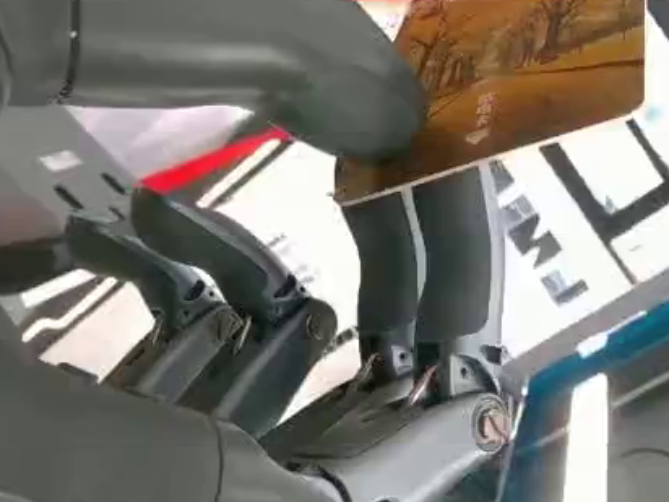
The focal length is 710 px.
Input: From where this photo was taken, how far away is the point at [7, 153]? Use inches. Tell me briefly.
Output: Looks like 41.6 inches.
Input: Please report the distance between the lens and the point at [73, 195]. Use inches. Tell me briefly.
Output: Around 42.5 inches.
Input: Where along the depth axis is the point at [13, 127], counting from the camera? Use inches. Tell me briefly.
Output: Estimated at 43.2 inches.
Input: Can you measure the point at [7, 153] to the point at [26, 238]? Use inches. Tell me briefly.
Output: approx 4.7 inches
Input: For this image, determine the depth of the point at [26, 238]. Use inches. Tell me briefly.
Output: 41.8 inches, roughly.
